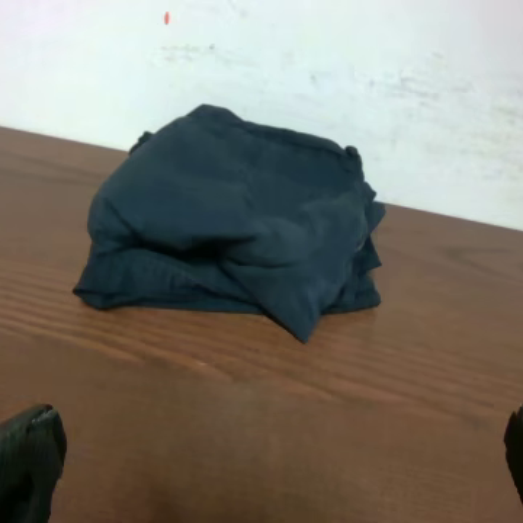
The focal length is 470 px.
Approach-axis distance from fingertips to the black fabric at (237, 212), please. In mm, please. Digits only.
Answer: 256
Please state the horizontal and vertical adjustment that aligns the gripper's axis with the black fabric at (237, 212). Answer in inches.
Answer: left: 1.5, then down: 1.9
